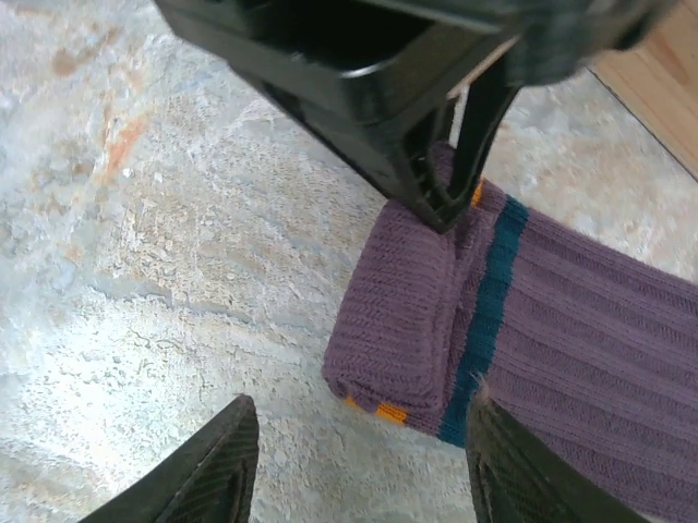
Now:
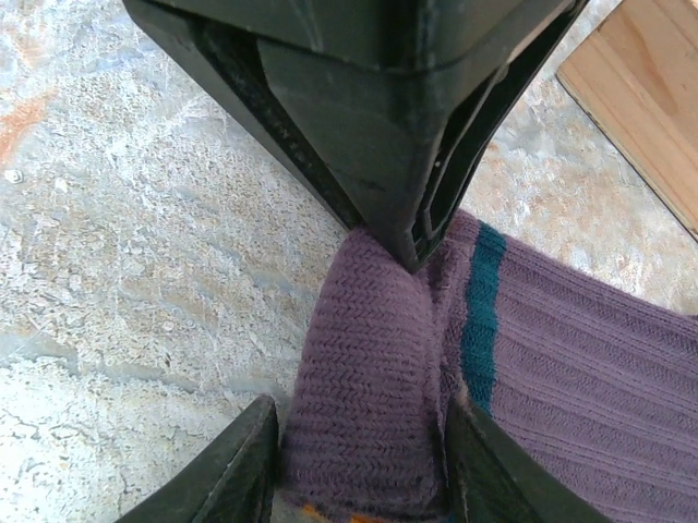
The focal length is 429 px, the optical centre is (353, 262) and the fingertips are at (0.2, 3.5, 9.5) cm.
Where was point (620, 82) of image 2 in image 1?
[635, 58]
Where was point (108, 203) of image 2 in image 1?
[189, 188]
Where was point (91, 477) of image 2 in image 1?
[182, 374]
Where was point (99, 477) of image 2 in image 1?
[187, 375]
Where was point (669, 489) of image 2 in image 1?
[661, 431]
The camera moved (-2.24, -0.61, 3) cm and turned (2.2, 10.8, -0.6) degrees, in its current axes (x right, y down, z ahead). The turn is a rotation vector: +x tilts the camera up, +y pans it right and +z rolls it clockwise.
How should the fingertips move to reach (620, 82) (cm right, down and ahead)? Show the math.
In image 1: (635, 58)
Lens distortion: small
Corrected for the turn = (635, 58) rotated by (-2.2, -10.8, 0.6) degrees = (529, 98)
Disparity in x = 529 - 620 = -91 px
Pixels from centre = 529 - 353 = 176 px
Depth = (focal length * move right - pixels from centre * move ahead) / disparity = (429 * (-2.24) - 176 * 3) / (-91) = (-960.96 - 528) / (-91) = -1488.96 / (-91) = 16.4 cm
Right of the camera ~ 10.4 cm
Down from the camera ~ -7.0 cm
From the fingertips = (right, down, depth) - fingertips = (10.4, -7.0, 16.4) - (0.2, 3.5, 9.5) = (10.2, -10.5, 6.9) cm
If I closed now, would that point be between the fingertips? no
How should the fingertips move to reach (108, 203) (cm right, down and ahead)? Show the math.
In image 1: (189, 188)
Lens distortion: small, but the shift is too small to rely on once the turn is undone
Depth ~ 10.9 cm
Right of the camera = (x - centre x) * depth / focal length = (108 - 353) * 10.9 / 429 = -6.2 cm
Down from the camera = (y - centre y) * depth / focal length = (203 - 262) * 10.9 / 429 = -1.5 cm
From the fingertips = (right, down, depth) - fingertips = (-6.2, -1.5, 10.9) - (0.2, 3.5, 9.5) = (-6.4, -5.0, 1.4) cm
If I closed now, would that point be between the fingertips? no
